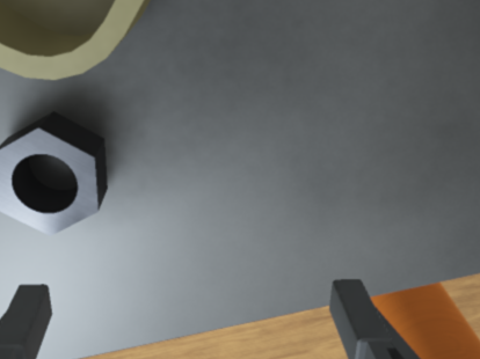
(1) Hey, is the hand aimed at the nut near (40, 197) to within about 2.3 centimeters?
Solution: No
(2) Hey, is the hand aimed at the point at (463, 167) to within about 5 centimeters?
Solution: No
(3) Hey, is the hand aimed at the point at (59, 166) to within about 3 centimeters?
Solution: No
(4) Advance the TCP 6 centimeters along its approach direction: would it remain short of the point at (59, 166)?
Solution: No
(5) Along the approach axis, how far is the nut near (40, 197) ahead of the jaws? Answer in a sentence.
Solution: Looking down the gripper's axis, the fingertips are behind the nut near (40, 197) by 19 millimeters.
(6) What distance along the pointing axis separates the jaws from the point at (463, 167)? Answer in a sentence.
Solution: The forward distance from the fingertips along the tool axis to the point at (463, 167) is 21 millimeters.
